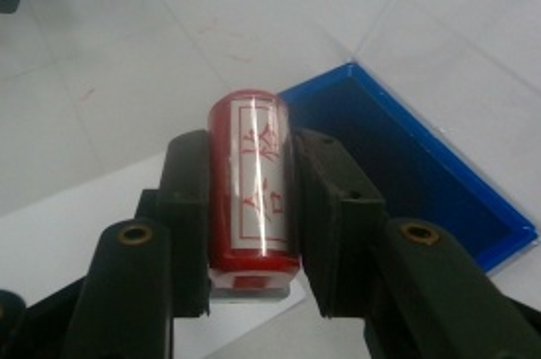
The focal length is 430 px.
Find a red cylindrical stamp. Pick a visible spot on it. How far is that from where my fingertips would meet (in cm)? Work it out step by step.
Where the fingertips would meet: pixel (246, 166), depth ≈ 11.2 cm
Red cylindrical stamp: pixel (255, 265), depth ≈ 8.2 cm
Forward = object depth - fingertip depth = 8.2 - 11.2 = -3.0 cm
Right of the fingertips ≈ -0.1 cm
Down from the fingertips ≈ 1.7 cm
Distance = sqrt(forward^2 + right^2 + down^2) = sqrt((-3.0)^2 + (-0.1)^2 + 1.7^2) = 3.4 cm
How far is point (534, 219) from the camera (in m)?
0.216
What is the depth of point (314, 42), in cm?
29.8
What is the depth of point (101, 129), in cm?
25.8
